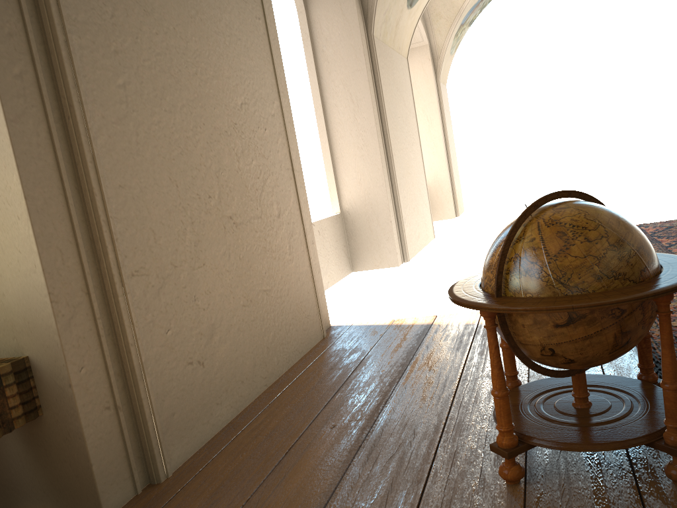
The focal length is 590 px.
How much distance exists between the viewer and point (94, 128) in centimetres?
359

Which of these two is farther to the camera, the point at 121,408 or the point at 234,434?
the point at 234,434

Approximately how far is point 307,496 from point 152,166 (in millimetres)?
2414

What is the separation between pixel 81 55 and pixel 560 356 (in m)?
3.24

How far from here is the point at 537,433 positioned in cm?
304

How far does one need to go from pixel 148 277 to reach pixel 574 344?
2.65 metres

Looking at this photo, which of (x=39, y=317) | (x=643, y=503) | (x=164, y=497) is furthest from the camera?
(x=164, y=497)

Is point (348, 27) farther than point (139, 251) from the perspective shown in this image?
Yes

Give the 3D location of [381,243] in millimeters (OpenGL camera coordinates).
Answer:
(783, 404, -10769)

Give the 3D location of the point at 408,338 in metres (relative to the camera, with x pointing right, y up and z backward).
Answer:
(0.73, -0.75, -6.04)

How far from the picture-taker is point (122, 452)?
3.61 metres

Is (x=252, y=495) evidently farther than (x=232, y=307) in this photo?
No

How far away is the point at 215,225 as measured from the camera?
4.77m

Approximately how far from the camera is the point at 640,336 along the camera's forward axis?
2.91 m

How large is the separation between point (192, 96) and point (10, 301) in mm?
2168

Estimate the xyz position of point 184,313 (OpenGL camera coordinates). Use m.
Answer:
(-1.11, -0.34, -4.22)

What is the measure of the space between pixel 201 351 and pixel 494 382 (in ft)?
7.49

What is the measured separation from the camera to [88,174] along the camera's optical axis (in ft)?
11.5

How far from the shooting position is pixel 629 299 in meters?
2.55

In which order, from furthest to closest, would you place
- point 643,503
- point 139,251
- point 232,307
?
point 232,307 → point 139,251 → point 643,503

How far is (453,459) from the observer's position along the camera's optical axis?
342cm

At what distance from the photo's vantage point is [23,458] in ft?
11.6

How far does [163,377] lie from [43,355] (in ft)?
2.68
